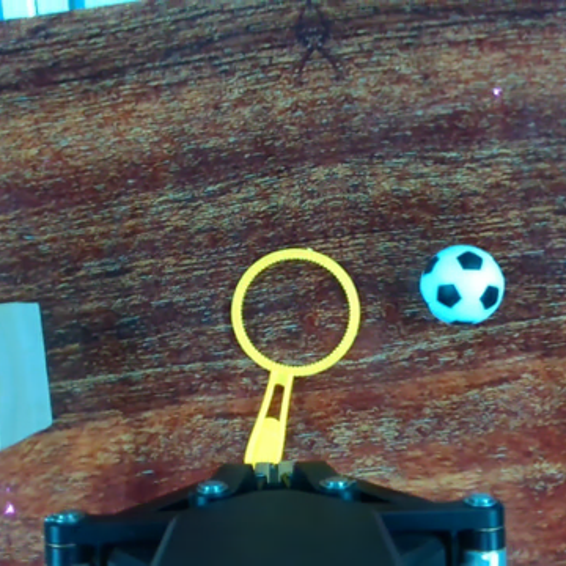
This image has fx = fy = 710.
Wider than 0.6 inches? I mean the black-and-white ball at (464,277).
yes
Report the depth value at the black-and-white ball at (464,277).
11.4 inches
